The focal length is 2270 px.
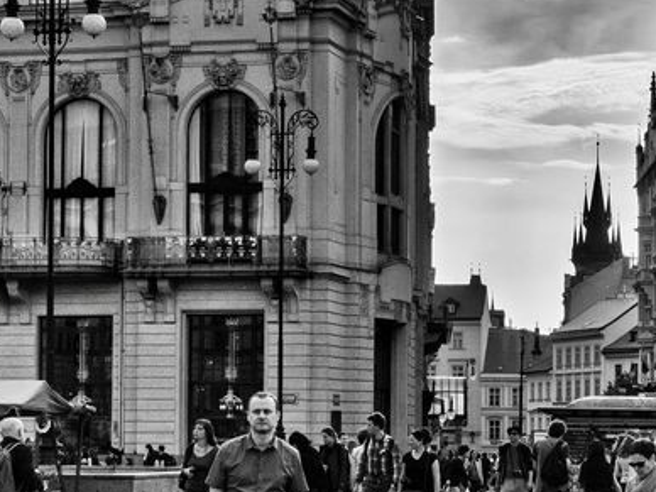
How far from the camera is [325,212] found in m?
62.2

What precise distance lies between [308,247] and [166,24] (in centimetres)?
749

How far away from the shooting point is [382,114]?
66781 mm

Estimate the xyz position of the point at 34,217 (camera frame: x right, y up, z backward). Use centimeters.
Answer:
(-824, 81, -6385)

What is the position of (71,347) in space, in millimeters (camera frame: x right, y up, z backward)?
(-7143, -2823, -63565)

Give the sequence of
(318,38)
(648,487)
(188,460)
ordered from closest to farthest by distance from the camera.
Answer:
(648,487), (188,460), (318,38)

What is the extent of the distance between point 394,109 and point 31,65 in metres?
11.3

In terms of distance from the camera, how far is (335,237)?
206 ft

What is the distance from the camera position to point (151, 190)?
206ft

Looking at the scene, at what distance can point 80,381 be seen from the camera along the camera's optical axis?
2490 inches

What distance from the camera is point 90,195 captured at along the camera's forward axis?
64333mm

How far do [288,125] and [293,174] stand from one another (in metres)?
1.48

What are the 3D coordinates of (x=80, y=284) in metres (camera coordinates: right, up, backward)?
(-6.90, -1.08, -63.44)

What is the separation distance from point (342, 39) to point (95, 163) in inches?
309

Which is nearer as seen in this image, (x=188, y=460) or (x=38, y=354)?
(x=188, y=460)

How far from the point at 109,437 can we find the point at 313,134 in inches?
405

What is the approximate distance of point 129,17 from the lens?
2500 inches

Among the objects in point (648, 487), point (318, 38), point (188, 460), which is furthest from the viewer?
point (318, 38)

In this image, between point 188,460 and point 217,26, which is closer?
point 188,460

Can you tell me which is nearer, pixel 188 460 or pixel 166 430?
pixel 188 460

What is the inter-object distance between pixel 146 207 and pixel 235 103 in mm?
3792

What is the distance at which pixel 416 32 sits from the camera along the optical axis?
71.8 meters

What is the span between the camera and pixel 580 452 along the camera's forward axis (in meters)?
64.3
